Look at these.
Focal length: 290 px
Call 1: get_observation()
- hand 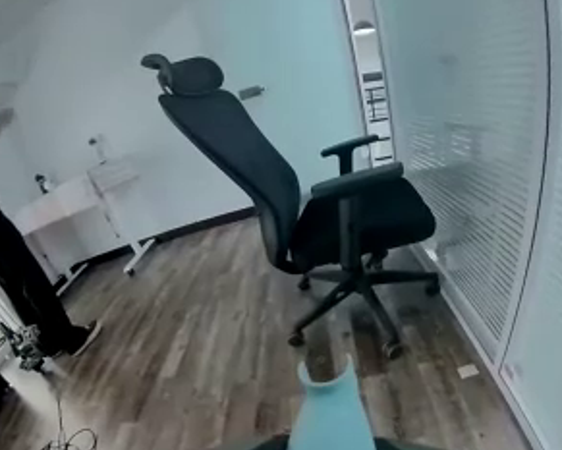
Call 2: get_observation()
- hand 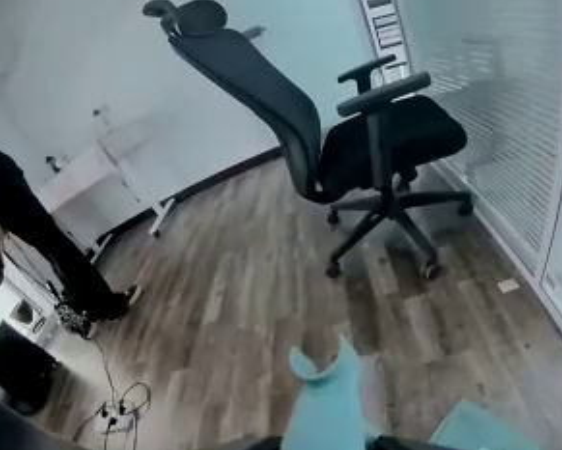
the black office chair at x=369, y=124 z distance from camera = 0.75 metres.
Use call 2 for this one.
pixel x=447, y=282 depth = 0.89 metres.
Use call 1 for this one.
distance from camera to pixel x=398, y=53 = 1.19 metres.
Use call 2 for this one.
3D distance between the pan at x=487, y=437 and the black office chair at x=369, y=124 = 0.86 metres.
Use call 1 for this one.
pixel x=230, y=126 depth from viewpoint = 1.04 metres.
